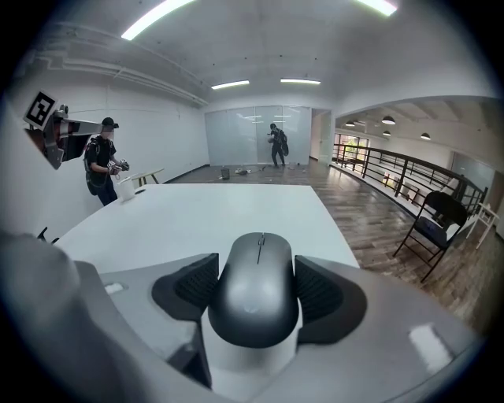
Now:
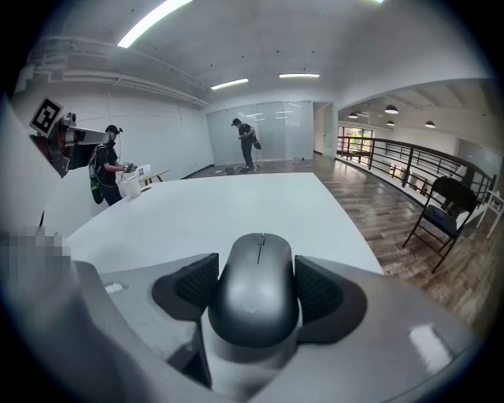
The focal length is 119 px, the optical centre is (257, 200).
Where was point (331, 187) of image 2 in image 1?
[325, 194]
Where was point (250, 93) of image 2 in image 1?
[250, 95]
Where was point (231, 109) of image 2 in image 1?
[230, 110]
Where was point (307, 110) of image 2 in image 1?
[305, 116]
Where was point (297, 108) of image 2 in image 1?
[295, 113]
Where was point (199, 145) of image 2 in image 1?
[196, 144]
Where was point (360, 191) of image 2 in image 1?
[353, 199]
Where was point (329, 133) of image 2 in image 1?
[326, 140]
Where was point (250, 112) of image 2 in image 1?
[248, 115]
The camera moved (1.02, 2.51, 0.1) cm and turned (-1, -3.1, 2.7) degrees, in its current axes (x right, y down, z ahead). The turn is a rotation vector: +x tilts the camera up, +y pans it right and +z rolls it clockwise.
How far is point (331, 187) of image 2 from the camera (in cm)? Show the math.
Same point in image 1: (325, 194)
Lens distortion: too large to triangulate
Depth ≈ 190.2 cm
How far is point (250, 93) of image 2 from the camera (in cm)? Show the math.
Same point in image 1: (250, 95)
Lens distortion: too large to triangulate
Depth ≈ 336.0 cm
